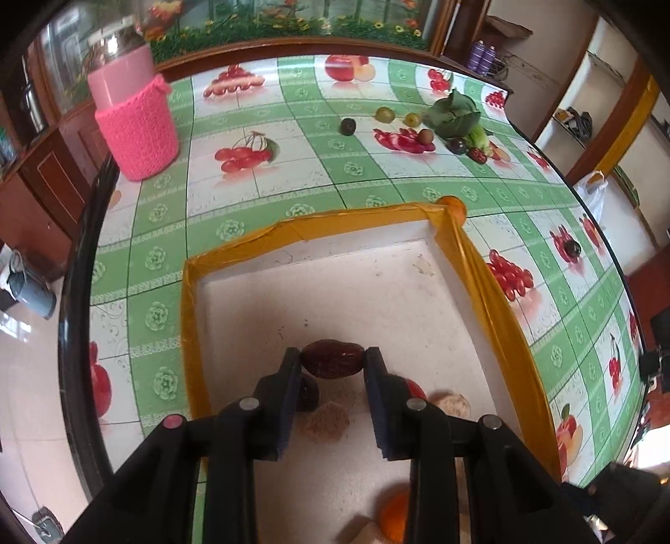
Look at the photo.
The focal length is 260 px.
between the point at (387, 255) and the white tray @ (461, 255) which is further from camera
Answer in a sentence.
Of the two, the point at (387, 255) and the white tray @ (461, 255), the farther is the point at (387, 255).
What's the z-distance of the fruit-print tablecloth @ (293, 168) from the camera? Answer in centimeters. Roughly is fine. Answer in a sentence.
The camera sees the fruit-print tablecloth @ (293, 168) at a depth of 23 cm.
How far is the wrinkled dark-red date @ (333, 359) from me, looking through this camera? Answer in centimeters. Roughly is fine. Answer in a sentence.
The range from the camera to the wrinkled dark-red date @ (333, 359) is 11 cm.
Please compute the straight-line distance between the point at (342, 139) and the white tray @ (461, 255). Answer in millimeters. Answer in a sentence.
Measured in 3D, the distance from the point at (342, 139) to the white tray @ (461, 255) is 195 mm.
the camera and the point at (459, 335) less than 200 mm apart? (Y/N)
Y
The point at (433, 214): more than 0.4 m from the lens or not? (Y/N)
N
